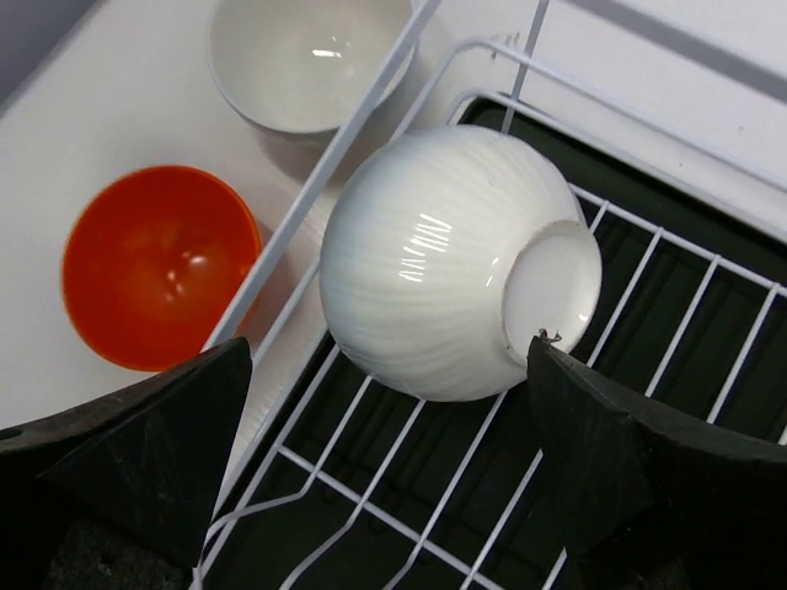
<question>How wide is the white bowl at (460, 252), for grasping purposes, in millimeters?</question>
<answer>104 millimeters</answer>
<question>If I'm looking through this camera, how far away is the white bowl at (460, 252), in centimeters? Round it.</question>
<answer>16 centimeters</answer>
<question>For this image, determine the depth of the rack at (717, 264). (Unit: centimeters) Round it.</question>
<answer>24 centimeters</answer>
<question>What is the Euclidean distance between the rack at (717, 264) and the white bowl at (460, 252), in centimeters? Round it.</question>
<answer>16 centimeters</answer>
